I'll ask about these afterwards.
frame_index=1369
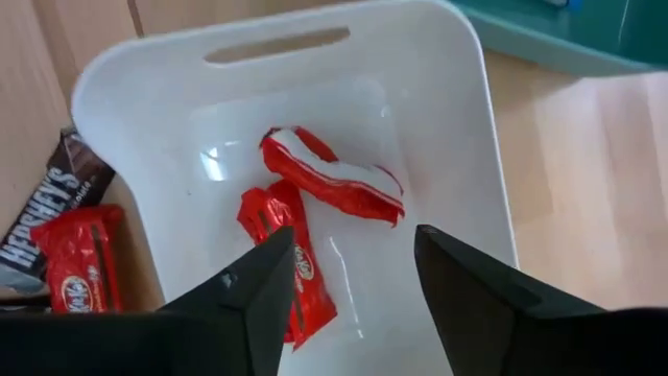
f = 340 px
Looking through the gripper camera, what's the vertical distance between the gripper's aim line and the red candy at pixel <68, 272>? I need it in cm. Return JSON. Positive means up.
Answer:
{"up_cm": -3.7}
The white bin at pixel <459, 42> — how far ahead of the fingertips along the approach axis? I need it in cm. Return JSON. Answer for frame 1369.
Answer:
{"value_cm": 3.9}
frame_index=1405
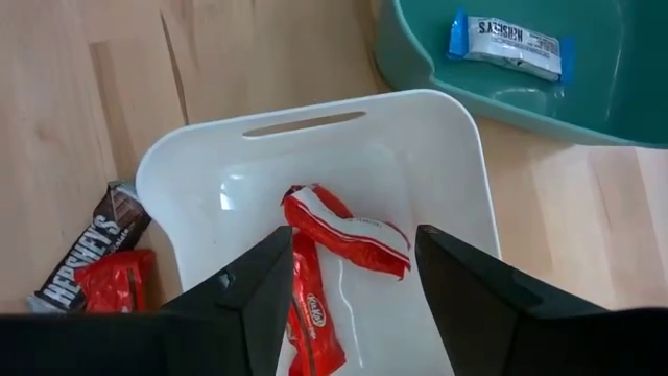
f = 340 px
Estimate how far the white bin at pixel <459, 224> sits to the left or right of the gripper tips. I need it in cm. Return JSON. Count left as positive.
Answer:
{"left_cm": -5.2}
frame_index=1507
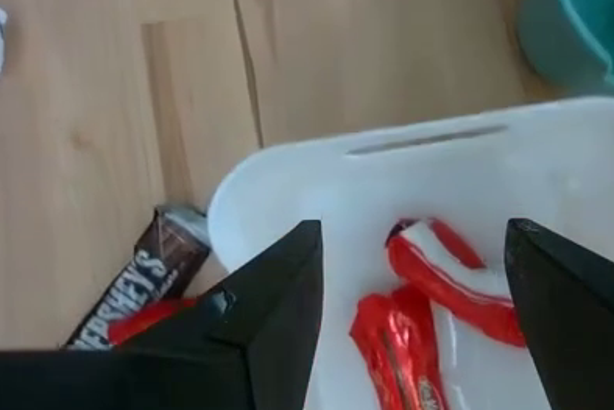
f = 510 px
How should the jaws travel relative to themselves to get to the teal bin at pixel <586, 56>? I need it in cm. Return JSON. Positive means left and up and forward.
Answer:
{"left_cm": -5.6, "up_cm": 3.0, "forward_cm": 6.8}
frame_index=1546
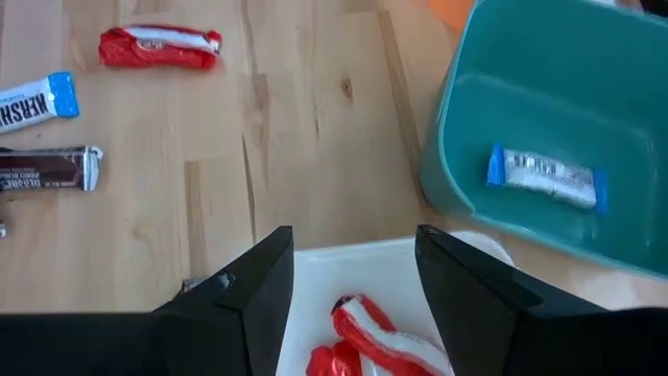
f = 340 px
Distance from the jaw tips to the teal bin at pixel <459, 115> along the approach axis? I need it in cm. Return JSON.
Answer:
{"value_cm": 16.7}
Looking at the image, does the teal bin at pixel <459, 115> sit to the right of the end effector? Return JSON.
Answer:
{"value": true}
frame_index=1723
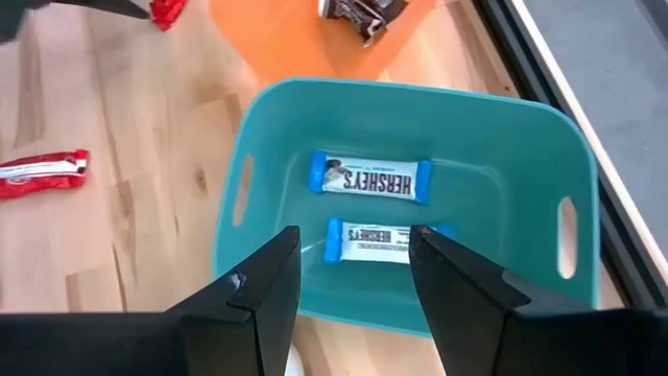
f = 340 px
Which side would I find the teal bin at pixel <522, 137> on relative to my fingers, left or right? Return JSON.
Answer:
{"value": "right"}
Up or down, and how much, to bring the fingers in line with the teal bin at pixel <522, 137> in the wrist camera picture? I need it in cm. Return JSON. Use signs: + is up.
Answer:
{"up_cm": 0.8}
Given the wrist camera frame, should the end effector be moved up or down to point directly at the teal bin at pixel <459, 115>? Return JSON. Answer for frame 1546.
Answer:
{"value": "up"}
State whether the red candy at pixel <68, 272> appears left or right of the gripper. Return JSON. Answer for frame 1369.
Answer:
{"value": "left"}
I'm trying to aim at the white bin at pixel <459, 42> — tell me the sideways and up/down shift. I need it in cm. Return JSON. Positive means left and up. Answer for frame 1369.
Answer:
{"left_cm": -3.6, "up_cm": 6.1}
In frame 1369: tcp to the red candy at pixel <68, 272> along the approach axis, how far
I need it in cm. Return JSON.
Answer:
{"value_cm": 3.6}
